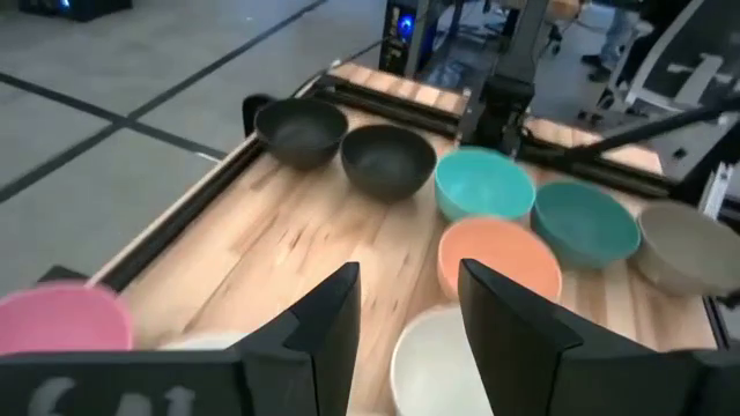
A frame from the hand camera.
How big a vertical shift, in the gripper's own frame, aims the gripper at the white bowl at [435, 379]?

down by 258 mm

How far is the pink bowl at [60, 317] from the end of the gripper fingers?

about 410 mm

can u tell if the orange bowl at [487, 238] is left or right of gripper

right

Right or left: which way to slide the gripper toward the white bowl at [435, 379]?

right

